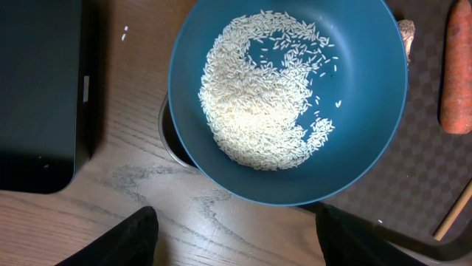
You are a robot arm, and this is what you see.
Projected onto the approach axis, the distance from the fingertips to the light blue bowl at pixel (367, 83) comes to 16 cm.
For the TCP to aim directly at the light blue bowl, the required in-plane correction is 12 cm right and 1 cm up.
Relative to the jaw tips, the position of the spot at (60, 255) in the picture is lower.
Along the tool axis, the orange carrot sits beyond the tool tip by 16 cm.
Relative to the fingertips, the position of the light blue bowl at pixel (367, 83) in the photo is higher.
